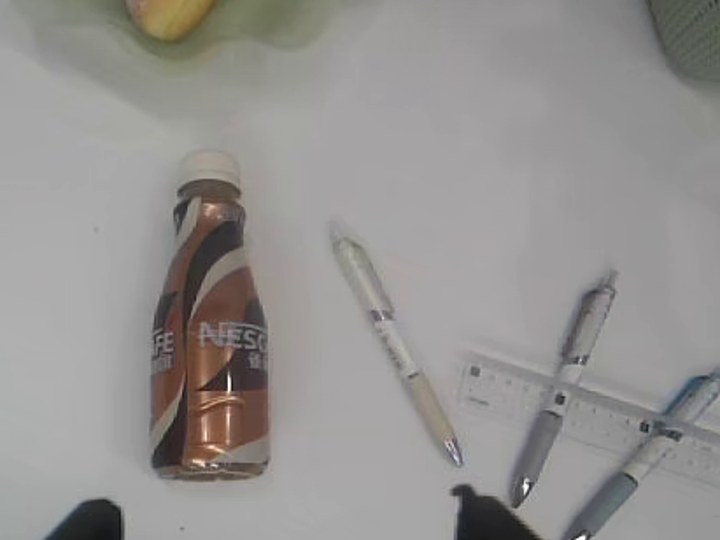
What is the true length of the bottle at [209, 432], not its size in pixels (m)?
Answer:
0.164 m or so.
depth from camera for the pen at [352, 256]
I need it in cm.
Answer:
Close to 47.0 cm.
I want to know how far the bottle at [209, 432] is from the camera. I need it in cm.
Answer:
Depth: 38.9 cm.
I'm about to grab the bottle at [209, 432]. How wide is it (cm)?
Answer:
5.2 cm, roughly.
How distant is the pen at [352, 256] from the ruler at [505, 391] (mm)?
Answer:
I get 111 mm.
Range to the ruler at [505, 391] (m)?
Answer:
Roughly 0.472 m.
